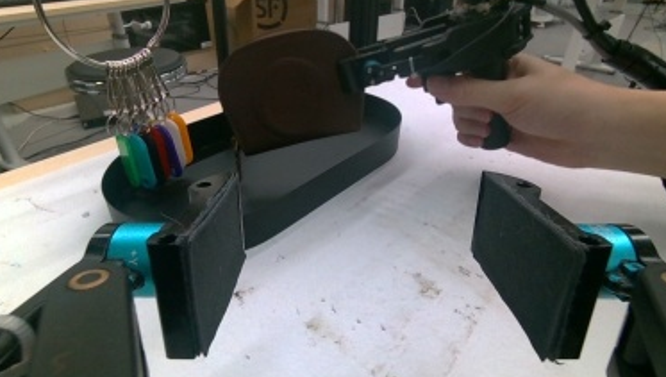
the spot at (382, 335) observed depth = 21 cm
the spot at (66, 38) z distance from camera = 148 cm
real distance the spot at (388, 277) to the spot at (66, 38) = 175 cm
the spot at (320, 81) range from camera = 29 cm
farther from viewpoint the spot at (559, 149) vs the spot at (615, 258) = the spot at (559, 149)
